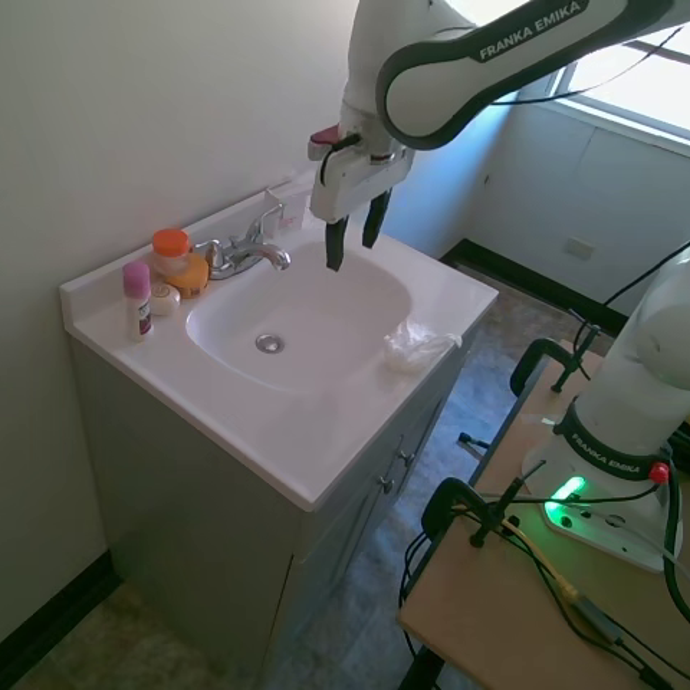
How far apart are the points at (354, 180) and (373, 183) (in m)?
0.048
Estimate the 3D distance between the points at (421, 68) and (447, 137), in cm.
6.9
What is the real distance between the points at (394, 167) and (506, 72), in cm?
27.0
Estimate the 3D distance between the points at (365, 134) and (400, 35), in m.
0.111
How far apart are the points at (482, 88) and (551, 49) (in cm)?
6.2
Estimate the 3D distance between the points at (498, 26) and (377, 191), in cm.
28.7
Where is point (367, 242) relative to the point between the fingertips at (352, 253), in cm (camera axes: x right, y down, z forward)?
2.4, -2.1, 2.2
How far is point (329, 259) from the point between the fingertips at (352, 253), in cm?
5.2
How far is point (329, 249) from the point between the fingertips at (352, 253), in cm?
6.1
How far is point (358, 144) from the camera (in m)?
0.692
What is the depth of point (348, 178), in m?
0.691
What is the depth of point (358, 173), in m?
0.709
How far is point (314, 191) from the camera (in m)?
0.700
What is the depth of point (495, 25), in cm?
50.0
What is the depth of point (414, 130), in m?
0.563
